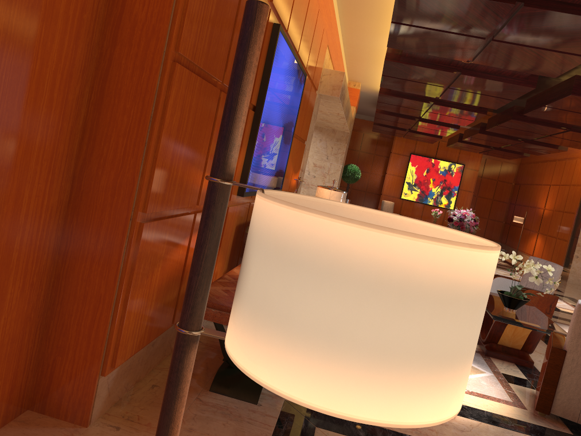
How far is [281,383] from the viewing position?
20.6 inches

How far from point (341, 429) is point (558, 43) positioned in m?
4.43

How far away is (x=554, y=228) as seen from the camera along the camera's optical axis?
15360 millimetres

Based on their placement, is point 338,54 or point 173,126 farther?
point 338,54

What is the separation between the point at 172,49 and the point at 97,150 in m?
0.60

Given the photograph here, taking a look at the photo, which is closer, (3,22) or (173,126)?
(3,22)

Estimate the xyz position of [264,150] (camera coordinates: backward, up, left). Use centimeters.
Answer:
(-465, 63, 24)

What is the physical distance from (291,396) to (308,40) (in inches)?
233

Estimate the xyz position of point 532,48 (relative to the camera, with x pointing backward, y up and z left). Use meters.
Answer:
(-5.47, 1.85, -2.64)

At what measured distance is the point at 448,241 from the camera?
495mm

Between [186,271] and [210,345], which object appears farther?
[210,345]

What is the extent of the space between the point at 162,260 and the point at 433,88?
6.98m

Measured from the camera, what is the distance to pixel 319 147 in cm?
1455

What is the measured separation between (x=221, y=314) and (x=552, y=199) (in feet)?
51.9

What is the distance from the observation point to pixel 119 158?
2.42 meters

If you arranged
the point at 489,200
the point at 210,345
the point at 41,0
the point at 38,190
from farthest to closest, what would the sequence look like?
the point at 489,200
the point at 210,345
the point at 38,190
the point at 41,0

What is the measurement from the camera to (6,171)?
1997 millimetres

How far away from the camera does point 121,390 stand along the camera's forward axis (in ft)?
9.41

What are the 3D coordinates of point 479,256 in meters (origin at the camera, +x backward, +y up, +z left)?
(-0.52, -0.04, -0.19)

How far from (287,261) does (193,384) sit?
2.96 meters

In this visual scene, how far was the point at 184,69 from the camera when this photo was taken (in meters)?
2.54

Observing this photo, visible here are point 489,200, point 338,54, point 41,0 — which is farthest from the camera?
point 489,200

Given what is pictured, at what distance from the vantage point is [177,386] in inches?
25.7
